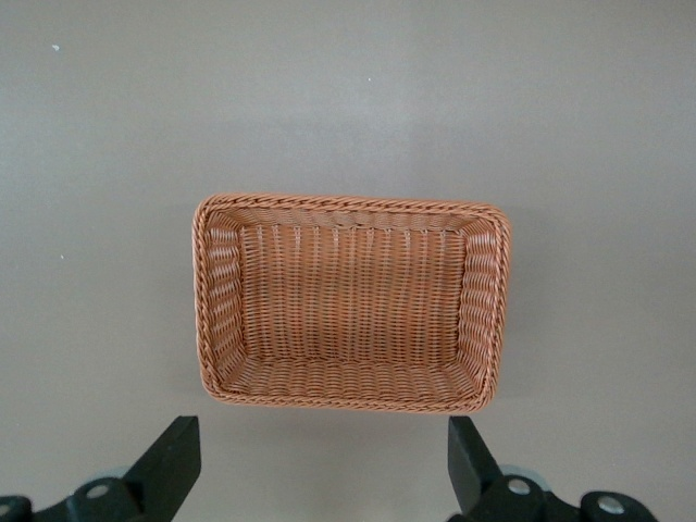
To be level with the brown basket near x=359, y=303, the gripper must still advance 36.3cm.
The brown basket lies to the gripper's right.
